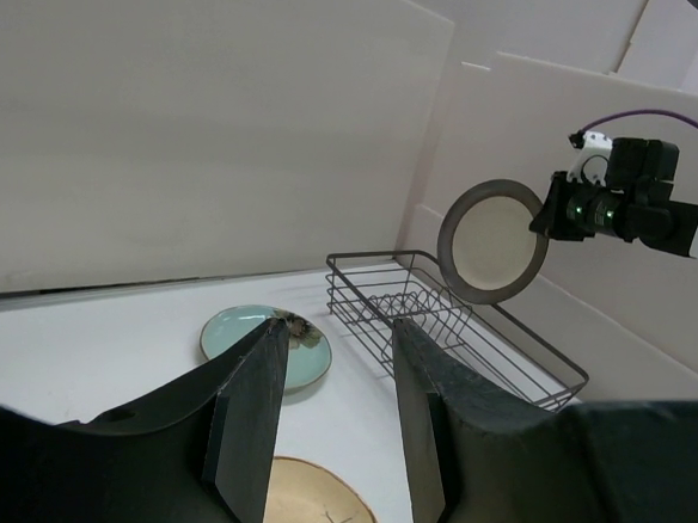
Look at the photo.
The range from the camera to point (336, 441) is 59.6 cm.
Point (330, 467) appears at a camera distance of 55.6 cm.
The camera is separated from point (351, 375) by 72.5 cm.
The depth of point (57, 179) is 66.7 cm.
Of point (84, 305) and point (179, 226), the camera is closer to point (84, 305).
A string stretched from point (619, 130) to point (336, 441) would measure 68.3 cm.
